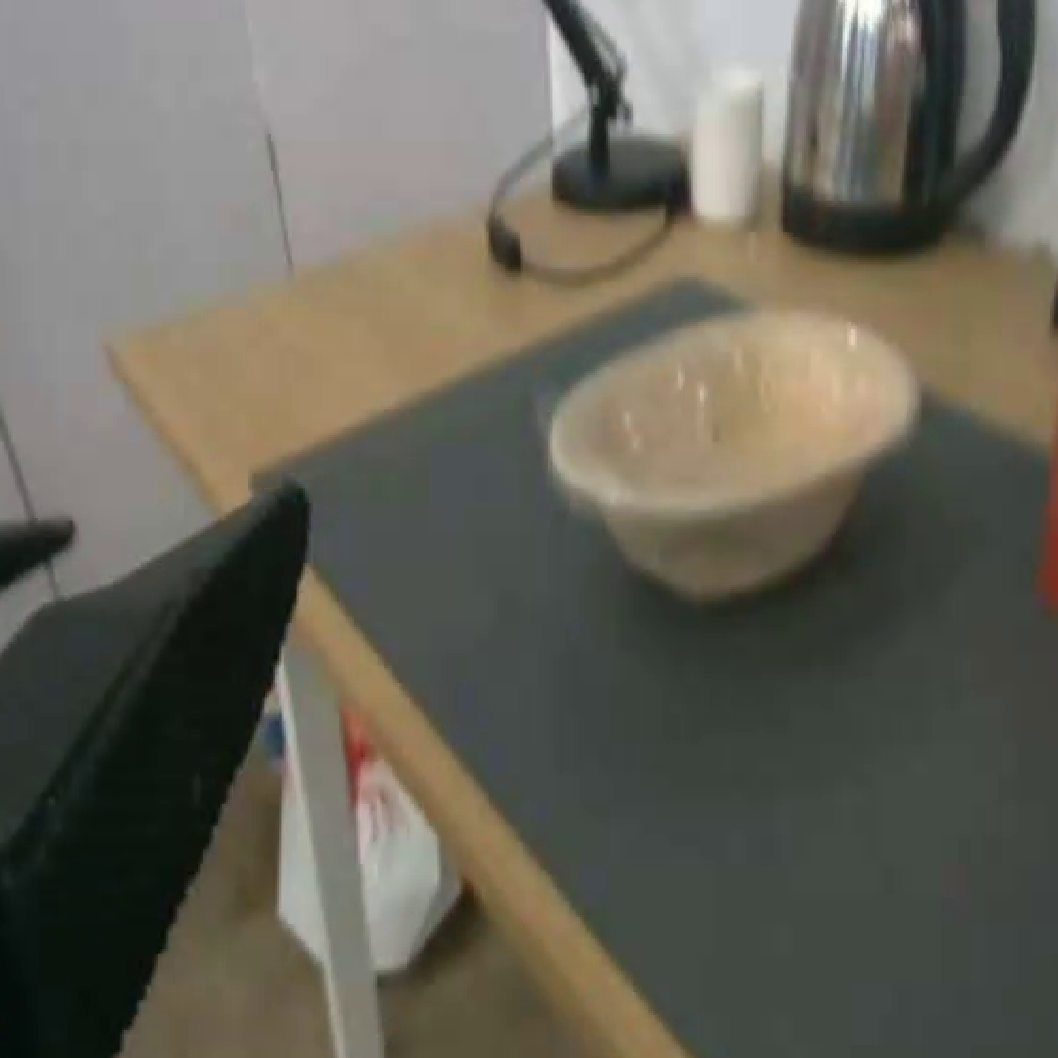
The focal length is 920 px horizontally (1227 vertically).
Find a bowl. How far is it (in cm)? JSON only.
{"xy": [733, 445], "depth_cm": 54.4}
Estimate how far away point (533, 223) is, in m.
0.91
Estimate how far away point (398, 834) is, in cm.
119.4
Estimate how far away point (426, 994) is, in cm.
125.4
